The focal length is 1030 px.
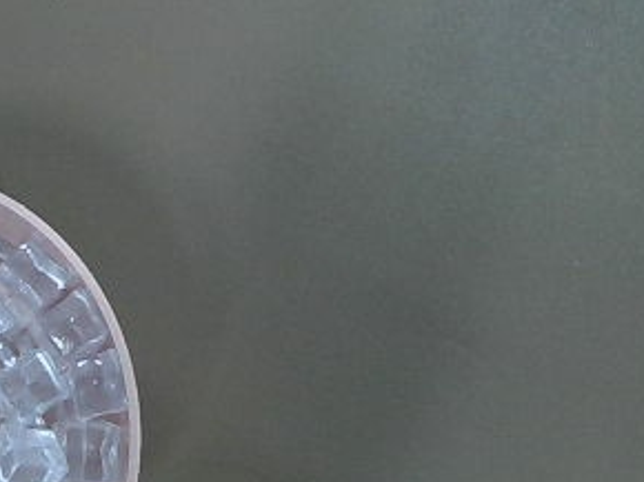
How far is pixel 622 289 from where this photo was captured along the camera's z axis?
44.9 cm

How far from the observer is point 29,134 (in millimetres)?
462

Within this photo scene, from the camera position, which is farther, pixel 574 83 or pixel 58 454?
pixel 574 83

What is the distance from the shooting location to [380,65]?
466 mm

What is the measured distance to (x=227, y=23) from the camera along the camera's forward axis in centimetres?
47.0

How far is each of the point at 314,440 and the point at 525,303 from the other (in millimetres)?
106

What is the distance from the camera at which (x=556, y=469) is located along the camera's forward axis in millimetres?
437

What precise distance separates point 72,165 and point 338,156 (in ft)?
0.397

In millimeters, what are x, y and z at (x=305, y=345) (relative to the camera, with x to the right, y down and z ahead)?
(-7, 45, 446)

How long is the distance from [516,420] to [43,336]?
0.196m

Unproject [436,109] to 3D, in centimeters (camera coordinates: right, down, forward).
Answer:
(5.0, -5.8, 46.3)

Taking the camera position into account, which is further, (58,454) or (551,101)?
(551,101)

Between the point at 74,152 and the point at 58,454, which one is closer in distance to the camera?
the point at 58,454

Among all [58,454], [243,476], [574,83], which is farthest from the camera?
[574,83]

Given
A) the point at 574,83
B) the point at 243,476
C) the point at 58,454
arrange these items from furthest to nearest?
the point at 574,83
the point at 243,476
the point at 58,454

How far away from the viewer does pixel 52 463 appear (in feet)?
1.254

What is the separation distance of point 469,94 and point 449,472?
0.532ft

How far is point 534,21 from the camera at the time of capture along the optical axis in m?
0.469

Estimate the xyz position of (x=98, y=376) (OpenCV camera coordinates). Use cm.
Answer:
(-8.1, 5.0, 37.0)

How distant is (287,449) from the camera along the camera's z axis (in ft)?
1.438

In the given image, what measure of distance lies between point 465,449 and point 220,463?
0.332 feet

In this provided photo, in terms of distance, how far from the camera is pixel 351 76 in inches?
18.33

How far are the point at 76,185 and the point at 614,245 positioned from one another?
0.234 meters
